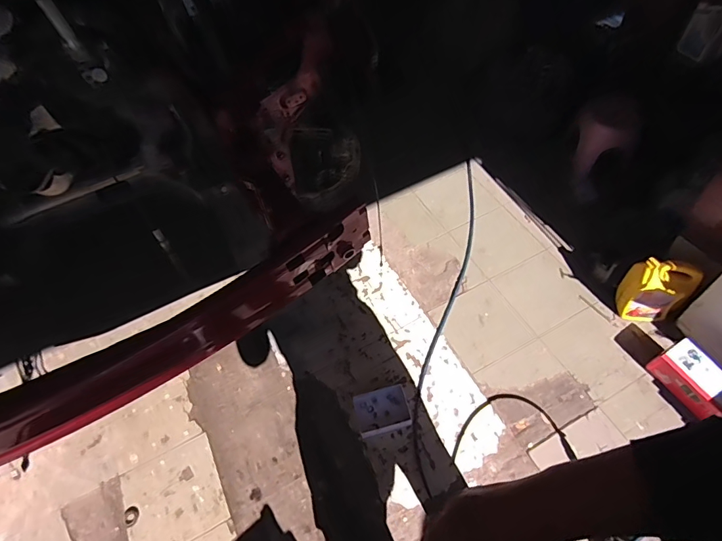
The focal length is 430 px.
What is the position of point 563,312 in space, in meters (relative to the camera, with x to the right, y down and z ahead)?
(0.784, 0.164, 1.643)

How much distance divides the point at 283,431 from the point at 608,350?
3.955 ft

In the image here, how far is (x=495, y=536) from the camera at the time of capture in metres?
0.408

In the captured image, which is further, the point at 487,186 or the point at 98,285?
the point at 487,186

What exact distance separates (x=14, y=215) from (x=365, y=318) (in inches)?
46.51

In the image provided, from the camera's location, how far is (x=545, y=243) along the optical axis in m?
1.832

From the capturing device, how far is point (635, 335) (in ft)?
5.153

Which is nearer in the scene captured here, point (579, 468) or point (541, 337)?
point (579, 468)

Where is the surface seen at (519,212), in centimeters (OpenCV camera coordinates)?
(72.7, -26.5, 194.6)

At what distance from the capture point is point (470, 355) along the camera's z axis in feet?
5.235

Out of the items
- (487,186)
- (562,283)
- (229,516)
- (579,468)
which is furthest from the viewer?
(487,186)

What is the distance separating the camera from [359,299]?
5.844ft

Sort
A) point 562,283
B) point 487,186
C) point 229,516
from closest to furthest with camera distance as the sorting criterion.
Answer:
point 229,516 < point 562,283 < point 487,186

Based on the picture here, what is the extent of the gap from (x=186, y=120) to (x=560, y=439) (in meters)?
1.556

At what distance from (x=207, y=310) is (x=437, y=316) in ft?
2.760

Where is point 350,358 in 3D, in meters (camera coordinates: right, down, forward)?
(-0.037, 0.331, 1.641)

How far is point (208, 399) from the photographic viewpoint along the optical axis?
160.5cm

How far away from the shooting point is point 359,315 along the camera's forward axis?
1.743m

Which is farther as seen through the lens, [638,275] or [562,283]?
[562,283]

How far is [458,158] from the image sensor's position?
7.013ft

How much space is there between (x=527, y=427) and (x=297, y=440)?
0.781 metres

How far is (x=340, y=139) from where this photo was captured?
1.565 m

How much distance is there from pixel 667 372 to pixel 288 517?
1326 mm
